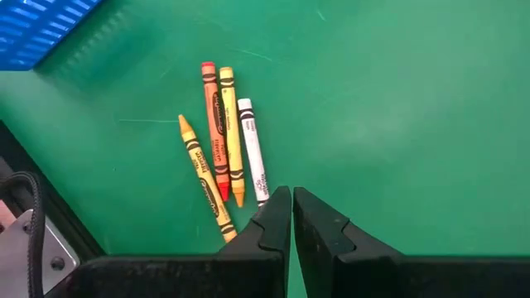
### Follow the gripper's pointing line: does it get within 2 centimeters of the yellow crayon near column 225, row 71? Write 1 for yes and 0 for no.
0

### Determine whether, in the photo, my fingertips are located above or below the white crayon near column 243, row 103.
below

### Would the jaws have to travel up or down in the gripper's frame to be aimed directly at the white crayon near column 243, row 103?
up

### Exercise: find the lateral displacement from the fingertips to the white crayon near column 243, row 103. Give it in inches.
left: 1.0 inches

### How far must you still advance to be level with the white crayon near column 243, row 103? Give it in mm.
80 millimeters

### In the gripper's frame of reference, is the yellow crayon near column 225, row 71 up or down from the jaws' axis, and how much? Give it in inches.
up: 1.8 inches

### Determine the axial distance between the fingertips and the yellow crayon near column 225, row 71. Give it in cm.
8.7 centimeters

